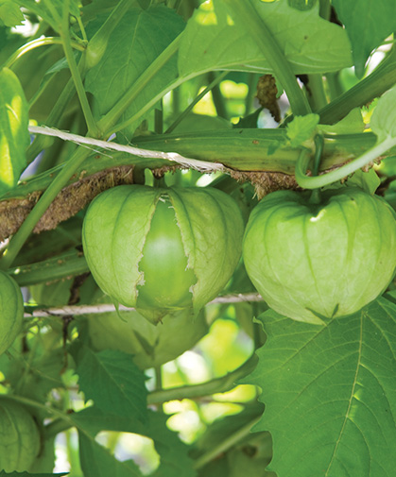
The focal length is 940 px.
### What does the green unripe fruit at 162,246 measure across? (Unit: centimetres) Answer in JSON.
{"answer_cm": 5.0}

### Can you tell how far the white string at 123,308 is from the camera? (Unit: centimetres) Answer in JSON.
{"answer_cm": 38.8}

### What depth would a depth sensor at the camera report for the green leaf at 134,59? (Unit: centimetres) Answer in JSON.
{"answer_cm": 31.3}

